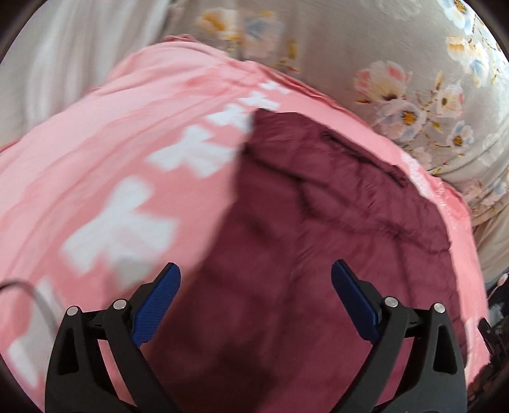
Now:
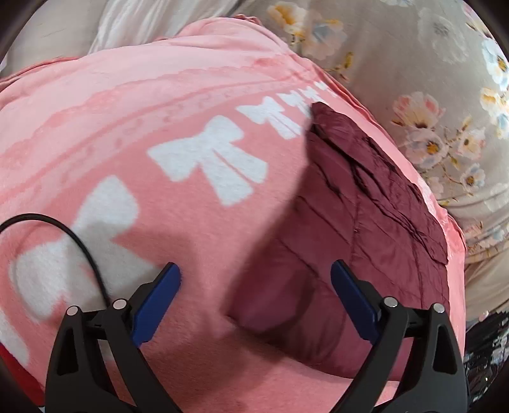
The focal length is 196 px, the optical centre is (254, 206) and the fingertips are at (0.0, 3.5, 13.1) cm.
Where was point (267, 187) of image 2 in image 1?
[170, 256]
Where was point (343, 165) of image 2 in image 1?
[283, 187]
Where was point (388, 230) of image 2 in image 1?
[355, 253]
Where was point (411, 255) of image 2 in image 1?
[394, 270]
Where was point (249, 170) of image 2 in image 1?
[150, 240]
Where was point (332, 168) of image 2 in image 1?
[261, 201]
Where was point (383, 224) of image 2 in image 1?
[347, 248]
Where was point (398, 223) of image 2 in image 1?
[373, 233]
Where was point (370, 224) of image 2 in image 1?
[323, 258]
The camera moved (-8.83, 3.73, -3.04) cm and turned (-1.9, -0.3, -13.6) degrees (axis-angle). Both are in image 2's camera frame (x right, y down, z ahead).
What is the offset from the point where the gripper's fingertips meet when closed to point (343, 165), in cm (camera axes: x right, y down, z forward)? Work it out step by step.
In image 1: (283, 187)
Lens distortion: too large to triangulate
Depth ≈ 26.0 cm
Right of the camera ≈ 13.0 cm
Down from the camera ≈ -6.0 cm
From the fingertips = (right, down, depth) - fingertips = (13.0, -6.0, 26.0) - (0.0, 3.5, 13.1) = (13.0, -9.5, 12.9) cm
If I closed now, would that point be between the fingertips? no
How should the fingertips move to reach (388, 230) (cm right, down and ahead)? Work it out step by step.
In image 1: (355, 253)
Lens distortion: too large to triangulate
Depth ≈ 21.9 cm
Right of the camera ≈ 18.1 cm
Down from the camera ≈ 3.3 cm
From the fingertips = (right, down, depth) - fingertips = (18.1, 3.3, 21.9) - (0.0, 3.5, 13.1) = (18.1, -0.2, 8.8) cm
If I closed now, would that point be between the fingertips? no
